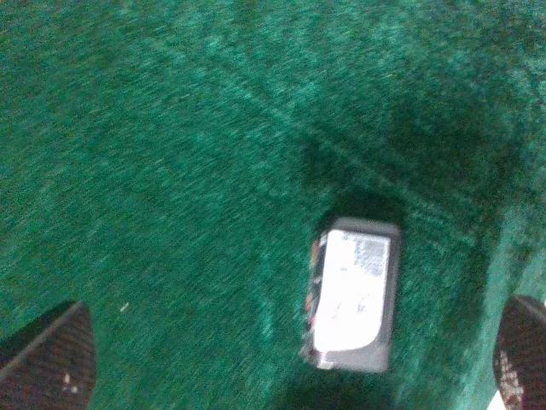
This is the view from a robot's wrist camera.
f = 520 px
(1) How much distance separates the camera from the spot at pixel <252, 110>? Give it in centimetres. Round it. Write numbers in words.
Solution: Thirty-one centimetres
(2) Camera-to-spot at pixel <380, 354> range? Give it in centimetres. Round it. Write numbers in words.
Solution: Twenty-seven centimetres
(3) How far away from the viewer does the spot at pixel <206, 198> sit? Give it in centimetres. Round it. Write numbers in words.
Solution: Thirty centimetres
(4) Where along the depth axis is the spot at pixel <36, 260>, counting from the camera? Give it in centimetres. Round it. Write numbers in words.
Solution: Twenty-nine centimetres
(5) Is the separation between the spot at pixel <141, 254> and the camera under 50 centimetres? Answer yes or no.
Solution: Yes
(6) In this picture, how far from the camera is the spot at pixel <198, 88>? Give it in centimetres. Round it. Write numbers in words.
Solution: Thirty-one centimetres
